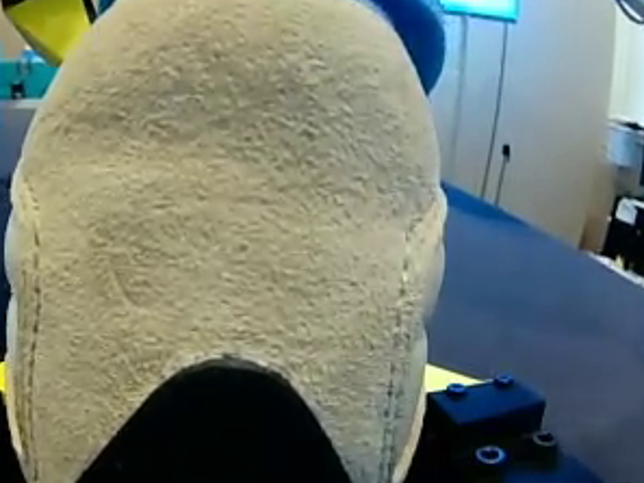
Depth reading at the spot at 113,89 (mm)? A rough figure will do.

61 mm

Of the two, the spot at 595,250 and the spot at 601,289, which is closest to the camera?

the spot at 601,289

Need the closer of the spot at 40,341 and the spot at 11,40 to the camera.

the spot at 40,341

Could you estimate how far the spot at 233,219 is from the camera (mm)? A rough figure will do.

65 mm

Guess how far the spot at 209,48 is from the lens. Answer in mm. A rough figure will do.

62 mm

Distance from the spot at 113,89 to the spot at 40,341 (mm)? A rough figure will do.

41 mm

